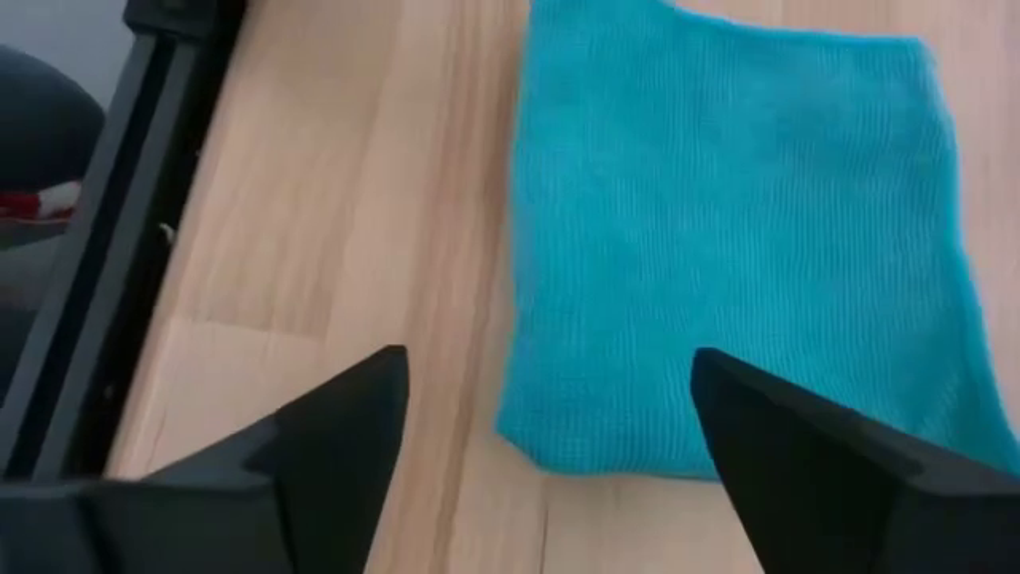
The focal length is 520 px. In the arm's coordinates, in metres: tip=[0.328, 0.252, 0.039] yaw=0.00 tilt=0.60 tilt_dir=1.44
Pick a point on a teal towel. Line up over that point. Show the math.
Teal towel: pixel (738, 217)
Spot straight below the gripper: (539, 385)
Gap right in the picture ≈ 0.067 m
Gap up in the picture ≈ 0.054 m
Picture right, in the arm's axes = (cos(yaw), sin(yaw)) = (cos(0.00), sin(0.00)) = (1.000, 0.000)
Picture up, in the arm's axes = (-sin(yaw), cos(yaw)) = (0.000, 1.000)
Move = gap right × picture right + gap up × picture up = 0.067 × (1.000, 0.000) + 0.054 × (0.000, 1.000) = (0.067, 0.054) m
Target = tip + move = (0.328, 0.252) + (0.067, 0.054) = (0.395, 0.306) m
Distance to move = √(0.067² + 0.054²) = 0.086 m
Lined up before the move (within 0.02 m)? 0.086 ≥ 0.02, so no
